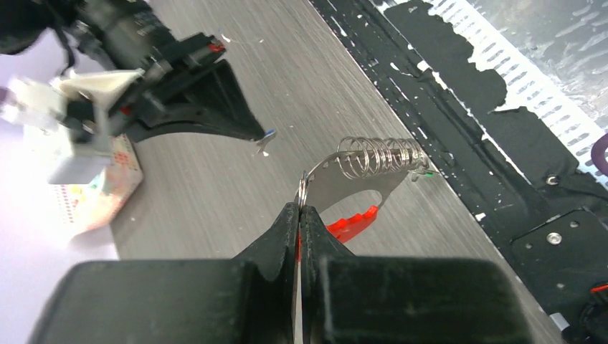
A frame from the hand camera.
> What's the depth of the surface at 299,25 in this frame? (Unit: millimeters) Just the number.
457
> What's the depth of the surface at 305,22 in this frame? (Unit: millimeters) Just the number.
450
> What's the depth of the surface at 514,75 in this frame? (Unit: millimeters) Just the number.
303
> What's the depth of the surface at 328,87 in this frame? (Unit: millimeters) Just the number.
425
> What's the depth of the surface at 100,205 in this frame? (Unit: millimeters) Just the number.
641
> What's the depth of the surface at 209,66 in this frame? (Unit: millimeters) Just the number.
252
